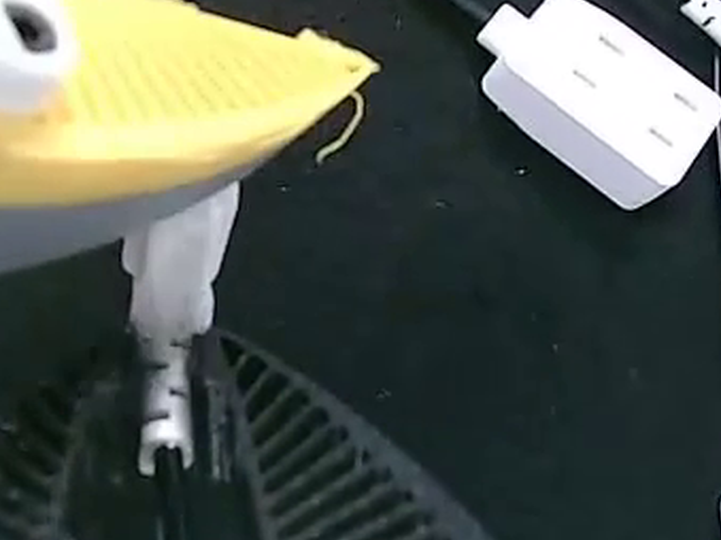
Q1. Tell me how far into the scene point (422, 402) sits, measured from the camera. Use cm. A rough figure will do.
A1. About 22 cm

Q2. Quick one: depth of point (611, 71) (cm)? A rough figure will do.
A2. About 23 cm

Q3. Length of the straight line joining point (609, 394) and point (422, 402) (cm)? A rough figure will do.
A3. About 5 cm

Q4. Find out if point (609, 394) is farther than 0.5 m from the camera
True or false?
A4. False

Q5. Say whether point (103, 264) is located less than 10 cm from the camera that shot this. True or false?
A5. False

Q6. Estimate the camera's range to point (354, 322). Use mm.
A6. About 219 mm

